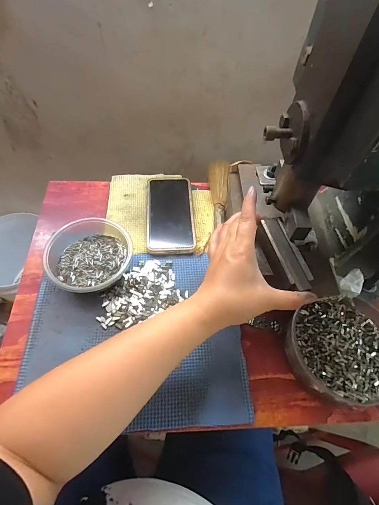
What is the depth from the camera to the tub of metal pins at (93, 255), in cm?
41.0
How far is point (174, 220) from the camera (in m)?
0.468
